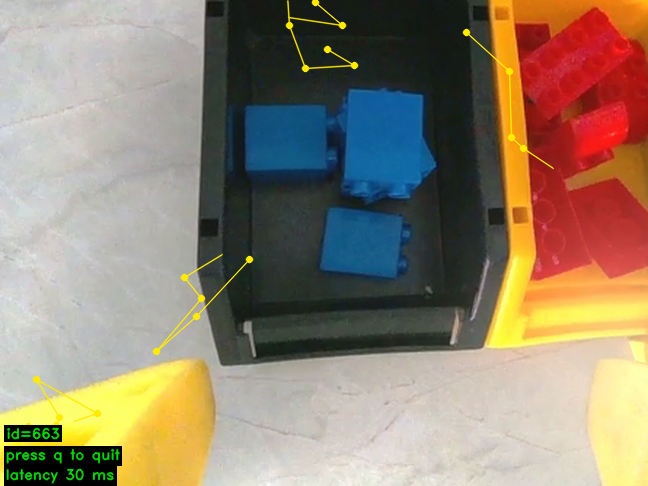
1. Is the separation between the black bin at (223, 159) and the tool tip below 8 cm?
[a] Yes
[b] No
b
